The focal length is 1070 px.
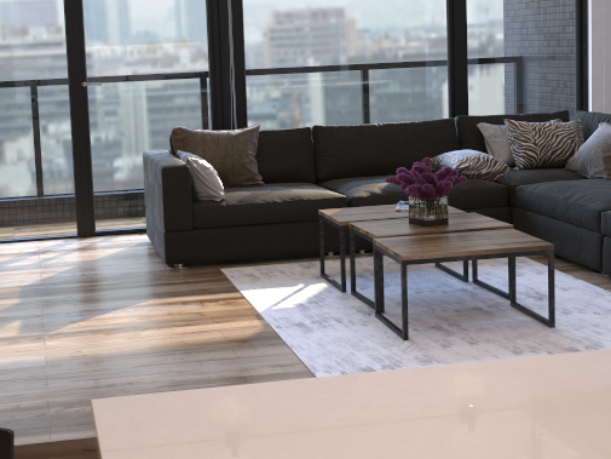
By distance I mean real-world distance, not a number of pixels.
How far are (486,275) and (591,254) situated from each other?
52cm

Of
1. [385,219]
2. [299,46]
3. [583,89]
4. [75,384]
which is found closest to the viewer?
[75,384]

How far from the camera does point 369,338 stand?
14.7 ft

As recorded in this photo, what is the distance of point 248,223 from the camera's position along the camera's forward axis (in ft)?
19.6

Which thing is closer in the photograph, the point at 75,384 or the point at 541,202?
the point at 75,384

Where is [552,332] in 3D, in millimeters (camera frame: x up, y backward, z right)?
(-414, -4509, 999)

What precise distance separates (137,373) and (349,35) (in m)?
3.83

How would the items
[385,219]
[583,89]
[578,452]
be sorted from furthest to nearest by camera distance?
[583,89] → [385,219] → [578,452]

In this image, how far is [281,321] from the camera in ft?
15.7

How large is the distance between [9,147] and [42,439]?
3760mm

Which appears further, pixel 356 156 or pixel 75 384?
pixel 356 156

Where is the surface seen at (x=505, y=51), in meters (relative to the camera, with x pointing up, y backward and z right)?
(1.25, -7.60, 1.39)

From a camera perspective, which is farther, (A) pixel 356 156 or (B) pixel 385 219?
(A) pixel 356 156

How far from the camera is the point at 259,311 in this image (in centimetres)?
495

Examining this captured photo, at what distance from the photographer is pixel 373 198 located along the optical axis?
6150 mm

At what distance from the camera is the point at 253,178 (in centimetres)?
647

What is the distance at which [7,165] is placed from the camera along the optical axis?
22.4ft

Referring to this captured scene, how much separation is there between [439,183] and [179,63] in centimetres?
269

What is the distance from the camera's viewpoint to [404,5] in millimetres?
7362

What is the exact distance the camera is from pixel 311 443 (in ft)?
4.70

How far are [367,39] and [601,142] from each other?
1.79 metres

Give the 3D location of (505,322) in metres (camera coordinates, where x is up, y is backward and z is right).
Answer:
(-0.39, -4.67, 0.84)

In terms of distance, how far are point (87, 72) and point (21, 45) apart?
461 mm
